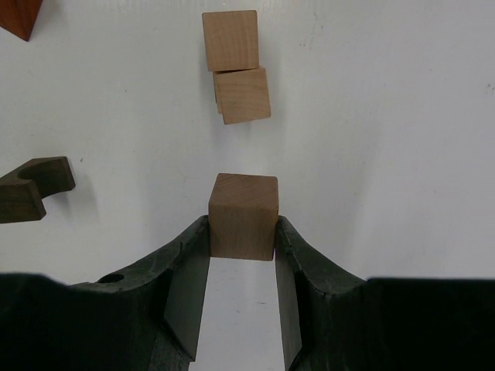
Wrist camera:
Q: Looking at the picture, what's the actual width of the tan cube at [243, 206]?
A: roughly 3.1 centimetres
Q: How far does the camera sit from the tan cube at [243, 206]?
A: roughly 13.6 centimetres
